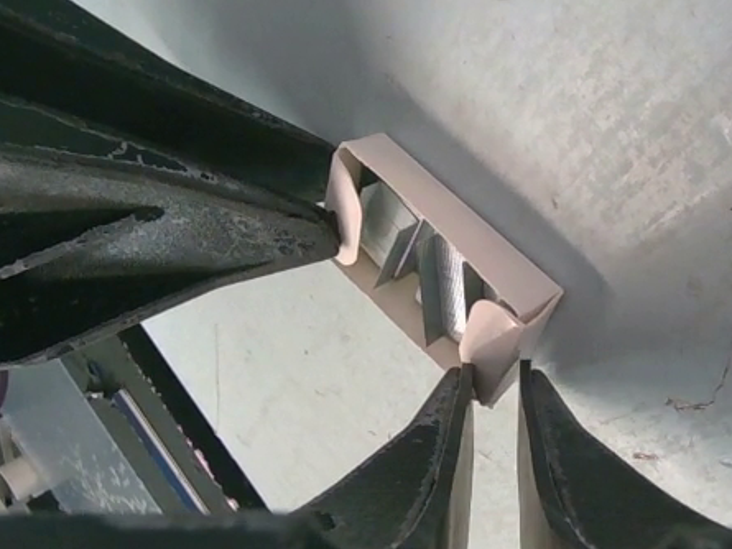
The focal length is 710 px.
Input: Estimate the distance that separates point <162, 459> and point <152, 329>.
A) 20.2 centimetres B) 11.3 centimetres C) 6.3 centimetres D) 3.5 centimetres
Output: B
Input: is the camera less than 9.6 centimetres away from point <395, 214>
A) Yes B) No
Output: B
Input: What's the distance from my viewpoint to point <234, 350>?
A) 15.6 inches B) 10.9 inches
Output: B
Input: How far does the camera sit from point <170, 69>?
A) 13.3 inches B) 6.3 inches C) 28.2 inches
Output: B
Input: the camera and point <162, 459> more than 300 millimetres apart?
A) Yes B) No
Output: A
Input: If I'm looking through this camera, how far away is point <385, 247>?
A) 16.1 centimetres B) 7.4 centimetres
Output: A
